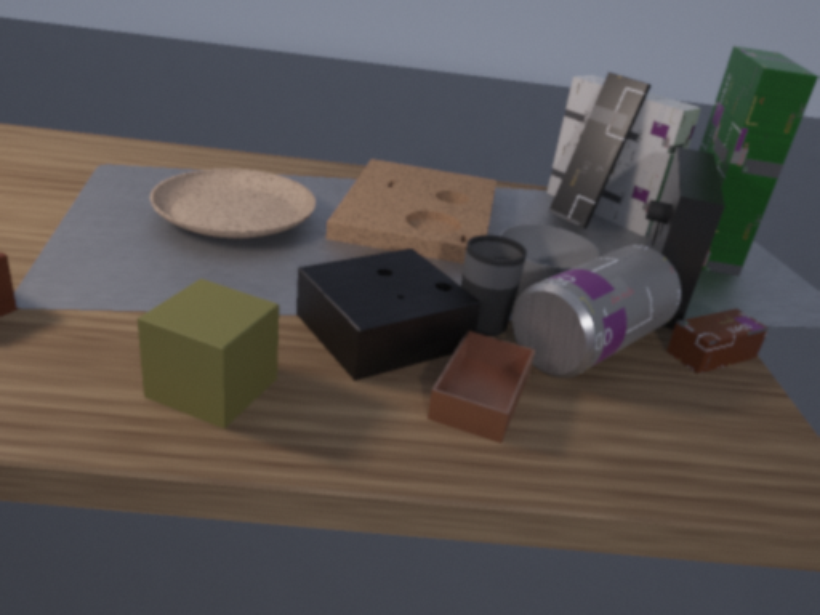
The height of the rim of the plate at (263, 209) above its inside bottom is 13 millimetres.
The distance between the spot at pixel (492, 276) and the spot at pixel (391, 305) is 77 millimetres.
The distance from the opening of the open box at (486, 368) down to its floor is 21 millimetres.
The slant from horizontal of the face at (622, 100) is 71 deg.
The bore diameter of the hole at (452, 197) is 34 millimetres.
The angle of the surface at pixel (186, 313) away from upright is 90 deg.
